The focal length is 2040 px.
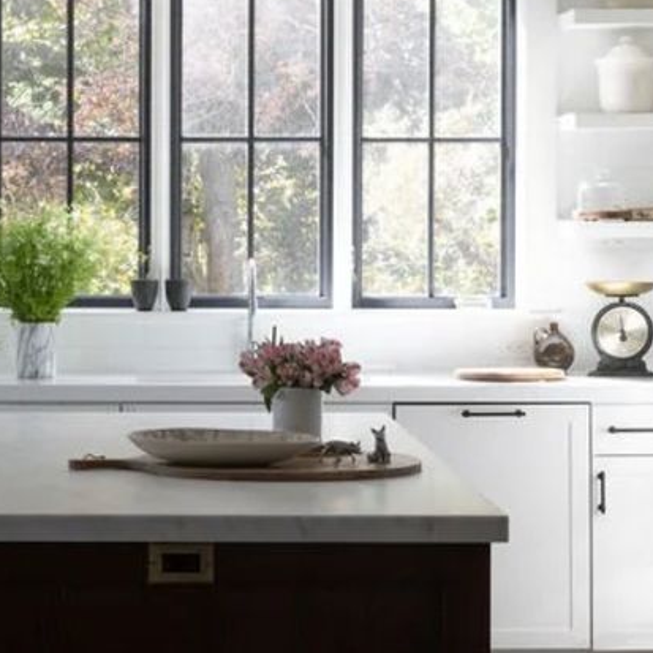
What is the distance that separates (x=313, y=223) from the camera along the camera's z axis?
6.99 metres

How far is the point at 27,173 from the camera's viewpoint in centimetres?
694

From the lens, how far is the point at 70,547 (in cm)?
338

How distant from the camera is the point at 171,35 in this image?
691cm

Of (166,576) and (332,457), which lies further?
(332,457)

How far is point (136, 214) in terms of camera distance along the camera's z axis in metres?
6.95

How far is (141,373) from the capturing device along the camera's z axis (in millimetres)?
6793

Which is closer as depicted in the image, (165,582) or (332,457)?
(165,582)

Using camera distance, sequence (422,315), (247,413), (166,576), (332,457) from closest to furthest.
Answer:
1. (166,576)
2. (332,457)
3. (247,413)
4. (422,315)

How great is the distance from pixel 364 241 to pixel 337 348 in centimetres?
256

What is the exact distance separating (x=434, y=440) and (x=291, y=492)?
2707 mm

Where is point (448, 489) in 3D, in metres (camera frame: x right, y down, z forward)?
(0.22, 0.29, 3.71)

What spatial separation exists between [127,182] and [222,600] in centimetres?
372

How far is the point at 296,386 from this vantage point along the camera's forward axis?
4.41 meters

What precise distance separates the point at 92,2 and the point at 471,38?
4.28ft

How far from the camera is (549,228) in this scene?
6.89 metres

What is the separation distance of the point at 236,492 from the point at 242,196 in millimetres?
3394

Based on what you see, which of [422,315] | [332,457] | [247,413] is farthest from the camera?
[422,315]

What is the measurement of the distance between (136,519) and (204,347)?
352 centimetres

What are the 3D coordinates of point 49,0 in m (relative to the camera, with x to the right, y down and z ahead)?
(-0.94, -1.11, 6.91)

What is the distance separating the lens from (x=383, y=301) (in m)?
6.98

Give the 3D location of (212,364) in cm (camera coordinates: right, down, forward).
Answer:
(-38, 13, 685)
